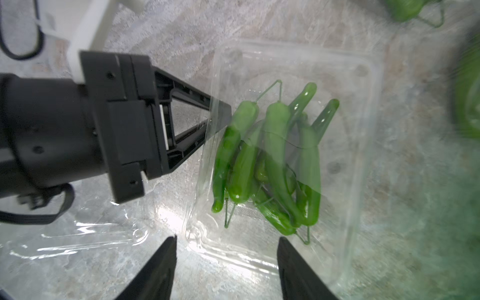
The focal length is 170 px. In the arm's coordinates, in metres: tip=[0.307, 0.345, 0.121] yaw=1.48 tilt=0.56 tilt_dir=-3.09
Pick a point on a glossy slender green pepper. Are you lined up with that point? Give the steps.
Glossy slender green pepper: at (230, 146)
Where the gripper would land: (240, 204)
Error right in the picture ≈ -0.007 m
Error up in the picture ≈ 0.059 m
Picture right, in the arm's axes = (cos(yaw), sin(yaw)) = (cos(1.48), sin(1.48)) = (0.091, 0.996)
Picture up, in the arm's axes = (-sin(yaw), cos(yaw)) = (-0.996, 0.091)
Move = error right · picture right + error up · picture up = -0.007 · (0.091, 0.996) + 0.059 · (-0.996, 0.091) = (-0.059, -0.002) m
Goal = tip + move = (0.307, 0.345) + (-0.059, -0.002) = (0.248, 0.343) m
Distance to move = √((-0.059)² + (-0.002)²) = 0.059 m
Lined up (within 0.02 m)? 0.059 ≥ 0.02, so no
